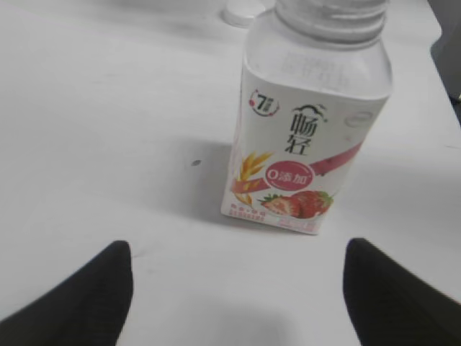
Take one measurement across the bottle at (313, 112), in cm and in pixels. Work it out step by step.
True size ≈ 4.9 cm
Edge pixels: (239, 102), (375, 121)
Apparent size = √((375 - 239)² + (121 - 102)²) = 137 px
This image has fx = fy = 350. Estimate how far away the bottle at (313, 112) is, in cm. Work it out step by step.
Depth = focal length · true size / apparent size = 350 · 4.9 / 137 = 12.5 cm
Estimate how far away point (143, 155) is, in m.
0.211
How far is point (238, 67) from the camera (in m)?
0.277
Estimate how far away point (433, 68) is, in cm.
29.6
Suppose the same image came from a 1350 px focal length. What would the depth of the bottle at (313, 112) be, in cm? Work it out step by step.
Depth = focal length · true size / apparent size = 1350 · 4.9 / 137 = 48.3 cm
